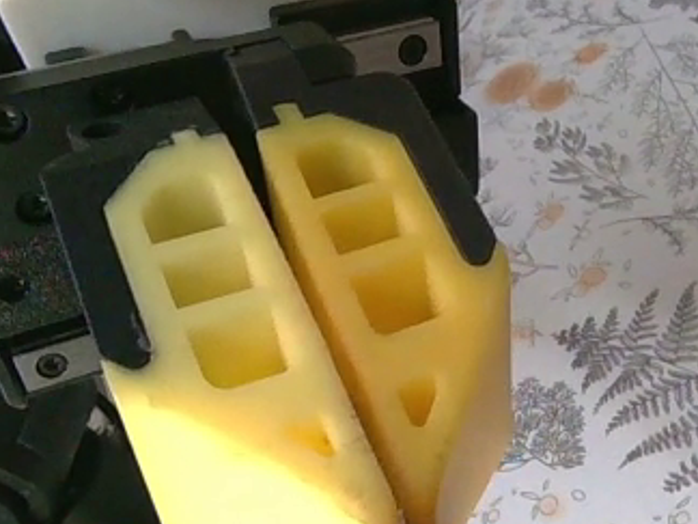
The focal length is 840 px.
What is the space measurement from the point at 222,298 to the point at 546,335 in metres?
0.320

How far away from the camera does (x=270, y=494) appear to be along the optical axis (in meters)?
0.097

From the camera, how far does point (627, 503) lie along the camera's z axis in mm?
326

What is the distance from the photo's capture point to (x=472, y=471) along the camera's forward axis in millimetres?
103

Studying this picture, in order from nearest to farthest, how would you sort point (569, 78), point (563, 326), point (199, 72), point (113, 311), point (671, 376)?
point (113, 311) < point (199, 72) < point (671, 376) < point (563, 326) < point (569, 78)

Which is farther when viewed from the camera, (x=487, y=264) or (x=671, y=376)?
(x=671, y=376)

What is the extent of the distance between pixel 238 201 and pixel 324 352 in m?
0.026

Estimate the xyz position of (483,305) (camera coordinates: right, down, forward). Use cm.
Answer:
(1.7, 0.6, 10.8)

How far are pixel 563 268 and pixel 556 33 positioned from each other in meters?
0.214

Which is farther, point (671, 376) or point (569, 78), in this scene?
point (569, 78)

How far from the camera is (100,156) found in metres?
0.123

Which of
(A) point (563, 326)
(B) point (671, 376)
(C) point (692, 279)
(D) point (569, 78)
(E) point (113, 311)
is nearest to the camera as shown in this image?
(E) point (113, 311)

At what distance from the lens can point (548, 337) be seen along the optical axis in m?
0.404

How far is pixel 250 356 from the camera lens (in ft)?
0.349

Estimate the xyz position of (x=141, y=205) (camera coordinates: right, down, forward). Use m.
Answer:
(-0.027, -0.007, 0.116)

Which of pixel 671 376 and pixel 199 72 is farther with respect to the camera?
pixel 671 376

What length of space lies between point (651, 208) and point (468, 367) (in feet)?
1.138

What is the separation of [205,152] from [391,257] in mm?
31

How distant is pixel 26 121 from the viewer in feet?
0.447

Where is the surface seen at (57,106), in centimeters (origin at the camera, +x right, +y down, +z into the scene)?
(-4.5, -2.4, 13.5)

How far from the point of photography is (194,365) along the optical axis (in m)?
0.102

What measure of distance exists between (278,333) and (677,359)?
0.293 metres

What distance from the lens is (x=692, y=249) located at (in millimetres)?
387
